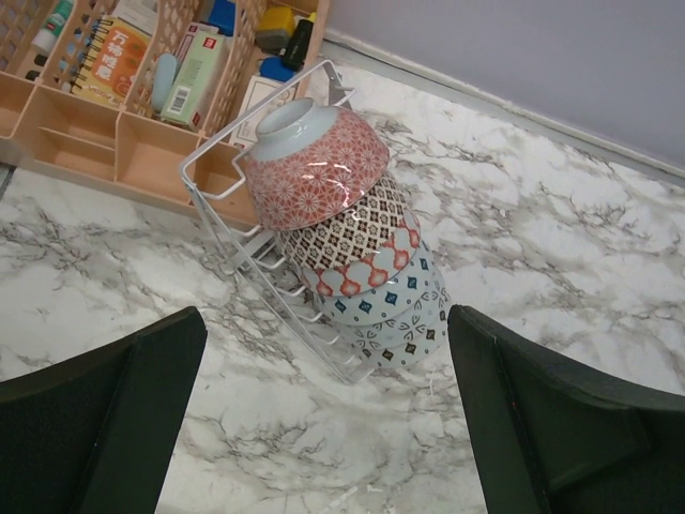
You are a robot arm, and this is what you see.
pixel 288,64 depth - 52.2cm
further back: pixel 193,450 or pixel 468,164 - Pixel 468,164
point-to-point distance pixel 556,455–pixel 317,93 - 56.3cm
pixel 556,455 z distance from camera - 7.1cm
